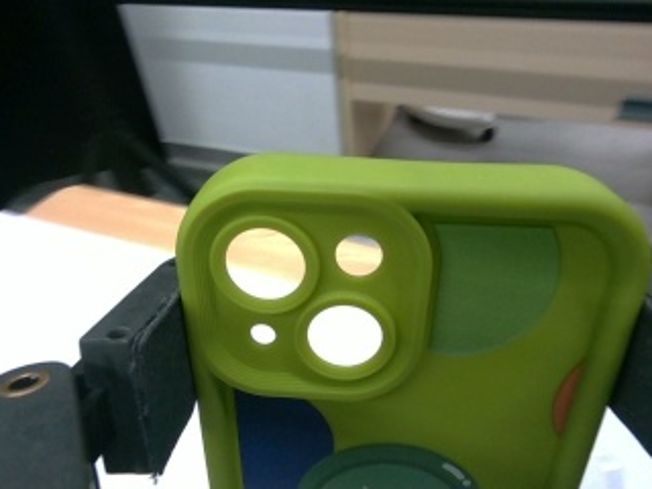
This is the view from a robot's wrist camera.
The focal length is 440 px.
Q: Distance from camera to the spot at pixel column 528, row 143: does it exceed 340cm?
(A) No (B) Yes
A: (A)
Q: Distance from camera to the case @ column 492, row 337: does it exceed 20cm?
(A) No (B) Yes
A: (A)
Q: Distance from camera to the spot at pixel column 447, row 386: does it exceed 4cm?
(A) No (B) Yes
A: (B)
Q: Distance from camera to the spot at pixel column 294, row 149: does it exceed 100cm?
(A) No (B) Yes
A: (B)
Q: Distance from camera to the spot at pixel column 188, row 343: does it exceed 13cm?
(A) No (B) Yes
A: (A)
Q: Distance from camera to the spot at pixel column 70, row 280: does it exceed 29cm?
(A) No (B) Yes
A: (B)
